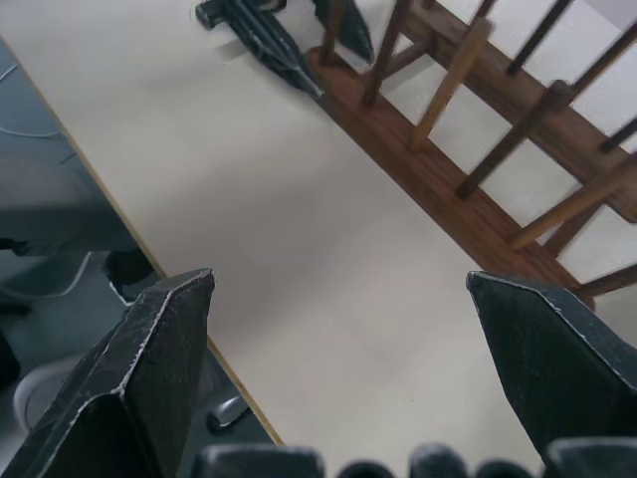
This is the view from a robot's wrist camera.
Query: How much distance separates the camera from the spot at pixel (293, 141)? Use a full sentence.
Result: The spot at pixel (293, 141) sits 23.6 centimetres from the camera.
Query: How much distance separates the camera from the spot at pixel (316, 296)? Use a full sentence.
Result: The spot at pixel (316, 296) sits 20.1 centimetres from the camera.
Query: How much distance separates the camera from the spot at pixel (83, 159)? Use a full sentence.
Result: The spot at pixel (83, 159) sits 21.3 centimetres from the camera.
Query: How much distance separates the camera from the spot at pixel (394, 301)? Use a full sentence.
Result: The spot at pixel (394, 301) sits 20.7 centimetres from the camera.
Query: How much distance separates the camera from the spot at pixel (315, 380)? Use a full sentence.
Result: The spot at pixel (315, 380) sits 18.5 centimetres from the camera.
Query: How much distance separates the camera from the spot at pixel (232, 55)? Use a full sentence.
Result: The spot at pixel (232, 55) sits 25.5 centimetres from the camera.
